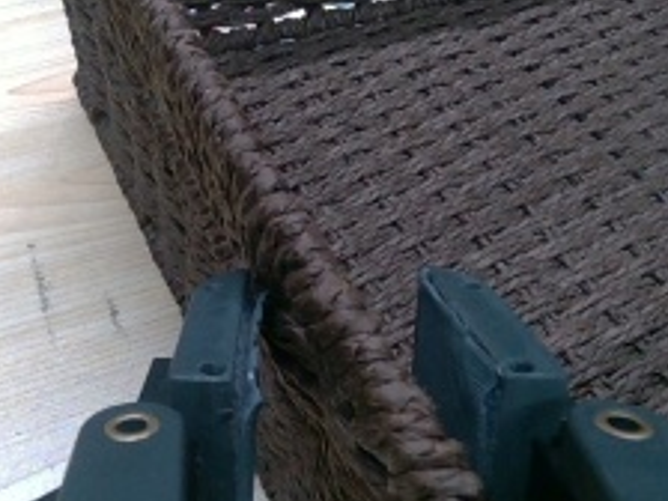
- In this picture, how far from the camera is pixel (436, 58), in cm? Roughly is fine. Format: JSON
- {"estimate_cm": 29}
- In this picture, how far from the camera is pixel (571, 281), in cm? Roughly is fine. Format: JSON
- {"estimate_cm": 23}
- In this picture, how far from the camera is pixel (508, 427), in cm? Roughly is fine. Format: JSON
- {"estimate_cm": 8}
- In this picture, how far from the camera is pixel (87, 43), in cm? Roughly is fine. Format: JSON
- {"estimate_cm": 22}
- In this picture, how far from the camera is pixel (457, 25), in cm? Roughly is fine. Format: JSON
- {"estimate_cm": 30}
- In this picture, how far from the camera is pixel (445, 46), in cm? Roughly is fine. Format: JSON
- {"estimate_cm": 29}
